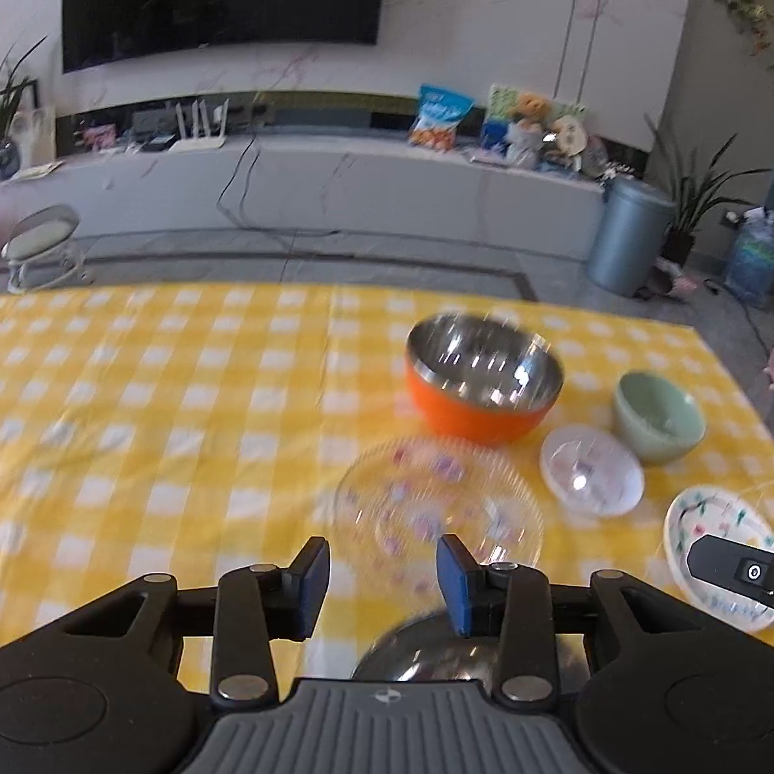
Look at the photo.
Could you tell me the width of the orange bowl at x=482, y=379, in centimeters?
~11.2 cm.
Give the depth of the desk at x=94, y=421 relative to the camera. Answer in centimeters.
~35.4 cm.
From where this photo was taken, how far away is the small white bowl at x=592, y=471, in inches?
~14.6 in.
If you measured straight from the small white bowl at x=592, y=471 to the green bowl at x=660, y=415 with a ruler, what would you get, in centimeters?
~10.3 cm.
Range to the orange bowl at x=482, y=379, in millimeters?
~382 mm.
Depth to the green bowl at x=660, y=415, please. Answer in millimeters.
~400 mm.
